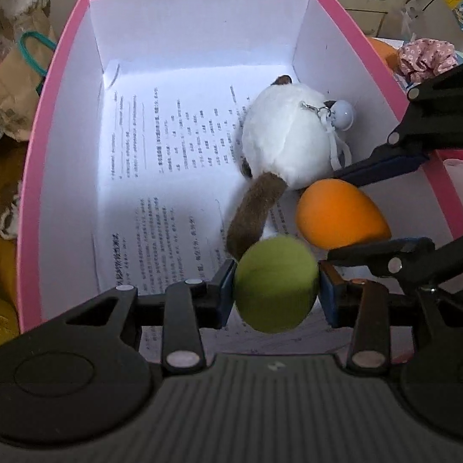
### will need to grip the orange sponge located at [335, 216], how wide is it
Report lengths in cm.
4.3 cm

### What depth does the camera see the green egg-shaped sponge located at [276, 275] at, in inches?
5.0 in

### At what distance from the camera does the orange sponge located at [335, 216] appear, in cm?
15.6 cm

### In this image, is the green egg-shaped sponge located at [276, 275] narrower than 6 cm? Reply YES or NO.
YES

